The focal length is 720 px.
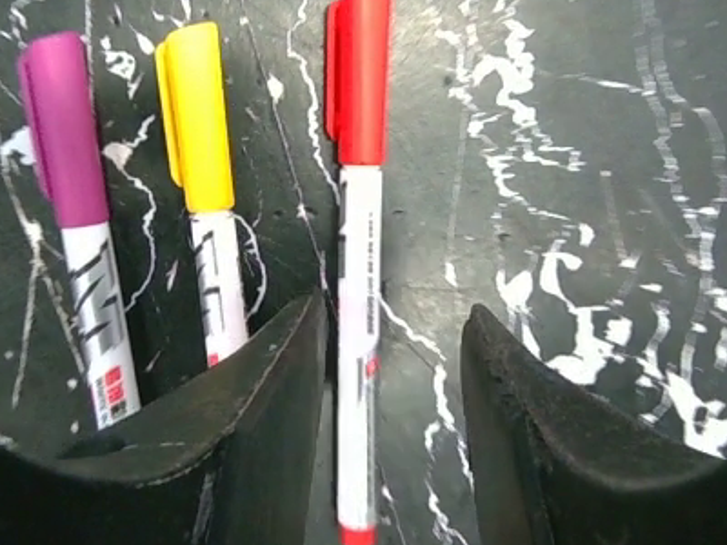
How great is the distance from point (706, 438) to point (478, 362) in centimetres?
13.6

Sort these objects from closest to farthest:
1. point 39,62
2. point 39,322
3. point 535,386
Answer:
point 535,386
point 39,62
point 39,322

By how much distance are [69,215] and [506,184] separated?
0.347ft

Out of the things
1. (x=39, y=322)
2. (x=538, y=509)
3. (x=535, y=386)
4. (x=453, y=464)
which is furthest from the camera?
(x=453, y=464)

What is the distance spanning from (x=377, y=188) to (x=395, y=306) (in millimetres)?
34

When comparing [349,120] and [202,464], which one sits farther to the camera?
[349,120]

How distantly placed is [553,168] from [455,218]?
0.098 feet

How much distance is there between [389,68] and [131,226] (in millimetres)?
73

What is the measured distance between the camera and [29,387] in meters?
0.177

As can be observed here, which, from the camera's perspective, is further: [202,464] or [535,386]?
[535,386]

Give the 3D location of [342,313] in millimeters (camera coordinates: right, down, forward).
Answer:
(-5, 10, 179)

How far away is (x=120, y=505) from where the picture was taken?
4.8 centimetres

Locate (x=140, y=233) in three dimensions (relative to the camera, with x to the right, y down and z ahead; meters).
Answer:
(-0.053, -0.010, 0.173)

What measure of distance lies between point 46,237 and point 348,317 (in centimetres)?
7.3

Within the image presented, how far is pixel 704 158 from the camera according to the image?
0.193m

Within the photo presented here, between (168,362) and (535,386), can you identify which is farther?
(168,362)

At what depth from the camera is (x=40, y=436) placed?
180 millimetres

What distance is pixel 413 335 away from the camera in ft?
0.624

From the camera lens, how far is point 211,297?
0.553ft

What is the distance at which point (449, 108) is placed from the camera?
178mm

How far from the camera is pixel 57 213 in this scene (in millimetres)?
161

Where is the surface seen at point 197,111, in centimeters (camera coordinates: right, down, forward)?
(-3.7, -3.6, 15.8)

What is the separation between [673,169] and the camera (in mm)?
192
